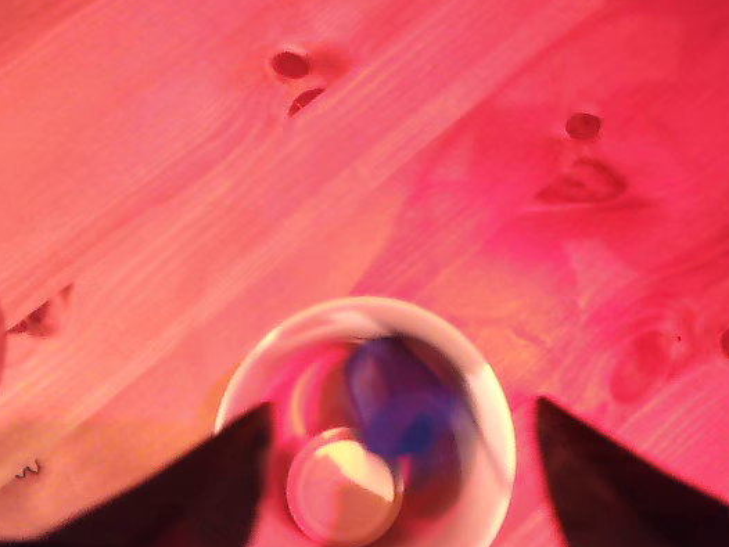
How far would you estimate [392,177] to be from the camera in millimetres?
268

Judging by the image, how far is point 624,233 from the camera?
26.7cm

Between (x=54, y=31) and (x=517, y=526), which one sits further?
(x=54, y=31)

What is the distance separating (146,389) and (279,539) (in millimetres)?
98

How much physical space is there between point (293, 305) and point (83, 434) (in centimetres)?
9.3

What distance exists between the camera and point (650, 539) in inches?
3.31

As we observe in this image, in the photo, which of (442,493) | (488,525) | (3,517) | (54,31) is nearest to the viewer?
(488,525)

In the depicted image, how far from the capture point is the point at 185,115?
27.0 cm

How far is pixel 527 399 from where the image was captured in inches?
9.93

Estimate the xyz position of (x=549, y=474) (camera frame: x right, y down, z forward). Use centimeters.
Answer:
(3.6, 3.9, 12.2)

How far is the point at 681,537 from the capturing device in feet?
0.255

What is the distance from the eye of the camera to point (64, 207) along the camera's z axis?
26.0 cm

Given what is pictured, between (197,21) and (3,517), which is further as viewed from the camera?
(197,21)

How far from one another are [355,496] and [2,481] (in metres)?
0.141

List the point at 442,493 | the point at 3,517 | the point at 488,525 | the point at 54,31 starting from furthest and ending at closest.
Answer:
the point at 54,31
the point at 3,517
the point at 442,493
the point at 488,525

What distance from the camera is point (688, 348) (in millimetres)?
259

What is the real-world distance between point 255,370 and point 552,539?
144mm

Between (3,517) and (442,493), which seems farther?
(3,517)

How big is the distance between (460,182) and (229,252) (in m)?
0.102

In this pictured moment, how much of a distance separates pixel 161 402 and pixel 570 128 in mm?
206

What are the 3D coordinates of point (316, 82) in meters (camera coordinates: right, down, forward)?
(-0.021, -0.083, 0.275)

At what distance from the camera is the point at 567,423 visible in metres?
0.115

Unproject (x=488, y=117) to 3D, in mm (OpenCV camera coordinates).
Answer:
(54, -68, 275)
